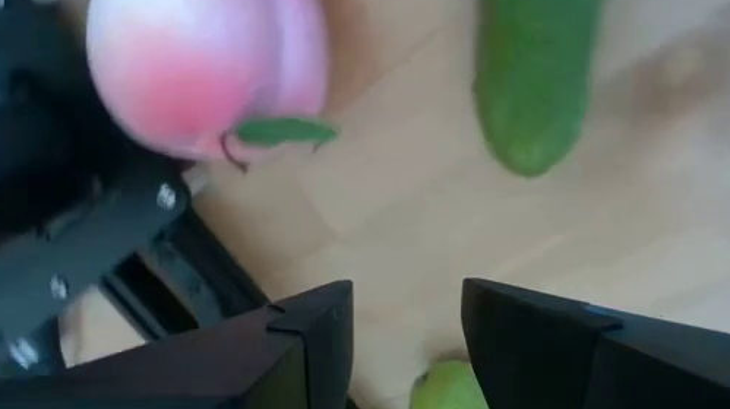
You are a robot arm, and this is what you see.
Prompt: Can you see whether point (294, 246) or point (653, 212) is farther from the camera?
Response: point (294, 246)

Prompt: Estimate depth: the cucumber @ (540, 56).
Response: 16.3 centimeters

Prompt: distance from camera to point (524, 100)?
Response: 17.1 centimeters

